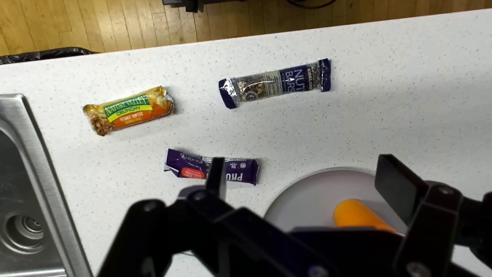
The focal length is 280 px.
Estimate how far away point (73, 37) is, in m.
1.220
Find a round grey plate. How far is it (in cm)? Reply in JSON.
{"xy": [307, 199], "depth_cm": 48.0}
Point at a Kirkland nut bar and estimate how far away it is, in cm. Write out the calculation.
Location: (274, 82)
Edge pixels: (221, 96), (330, 74)
Apparent span = sqrt((330 - 221)^2 + (96 - 74)^2) = 111 px
Actual span: about 16.0 cm
Depth = focal length * actual span / apparent span = 280 * 16.0 / 111 = 40.4 cm
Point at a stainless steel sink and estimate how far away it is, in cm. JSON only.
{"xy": [36, 162], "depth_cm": 45.4}
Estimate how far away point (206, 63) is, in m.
0.410
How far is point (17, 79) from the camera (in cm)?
41.4
